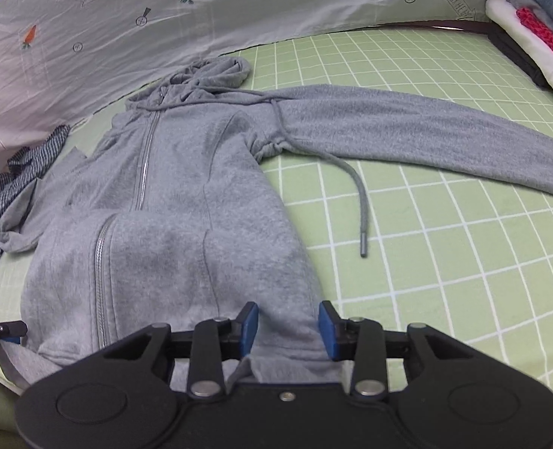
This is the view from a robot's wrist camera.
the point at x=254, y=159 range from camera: 27 cm.
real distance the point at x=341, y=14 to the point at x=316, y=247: 53 cm.
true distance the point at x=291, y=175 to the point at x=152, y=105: 30 cm.
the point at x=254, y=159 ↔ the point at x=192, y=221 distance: 9 cm.
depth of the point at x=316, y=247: 22 cm.
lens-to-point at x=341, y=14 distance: 46 cm.
